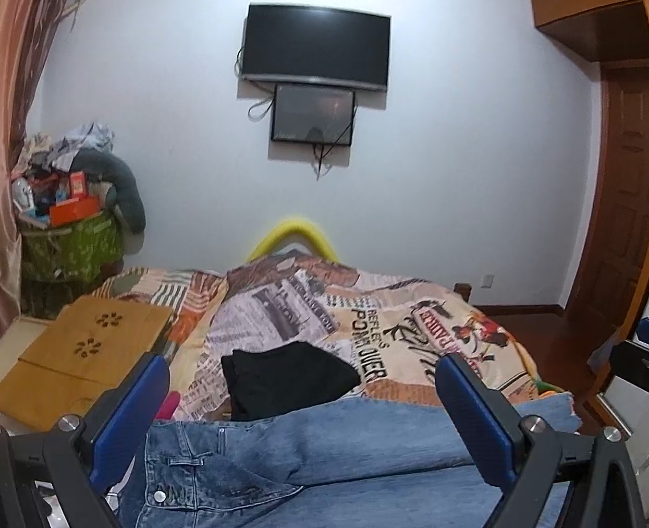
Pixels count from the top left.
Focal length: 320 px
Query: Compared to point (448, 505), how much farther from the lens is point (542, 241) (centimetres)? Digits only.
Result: 162.8
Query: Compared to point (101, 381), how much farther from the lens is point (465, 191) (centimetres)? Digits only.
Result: 121.0
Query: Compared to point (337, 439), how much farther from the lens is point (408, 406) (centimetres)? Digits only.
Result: 9.6
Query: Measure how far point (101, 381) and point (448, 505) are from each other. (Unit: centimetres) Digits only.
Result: 66.3
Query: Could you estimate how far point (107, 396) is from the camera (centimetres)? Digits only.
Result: 7.5
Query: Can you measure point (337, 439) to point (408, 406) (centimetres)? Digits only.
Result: 15.5
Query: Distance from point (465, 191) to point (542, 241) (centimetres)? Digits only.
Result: 80.0
